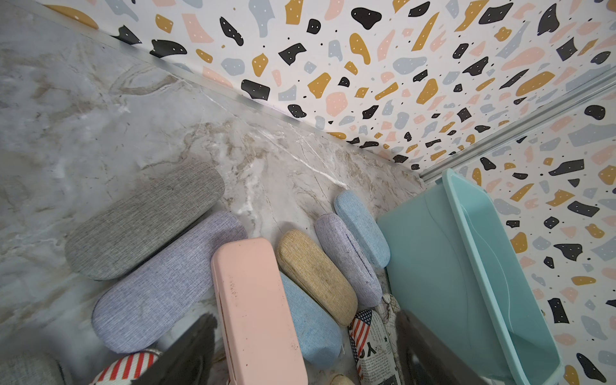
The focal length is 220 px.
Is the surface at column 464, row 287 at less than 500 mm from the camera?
yes
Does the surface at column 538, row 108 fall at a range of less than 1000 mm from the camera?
yes
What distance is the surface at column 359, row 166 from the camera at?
roughly 543 mm
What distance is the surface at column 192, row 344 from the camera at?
roughly 75 mm
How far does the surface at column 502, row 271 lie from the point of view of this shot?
roughly 446 mm
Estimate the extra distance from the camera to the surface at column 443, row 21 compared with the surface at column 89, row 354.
roughly 167 mm
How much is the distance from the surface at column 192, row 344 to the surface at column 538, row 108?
roughly 839 mm
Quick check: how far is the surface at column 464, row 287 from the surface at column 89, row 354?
roughly 449 mm
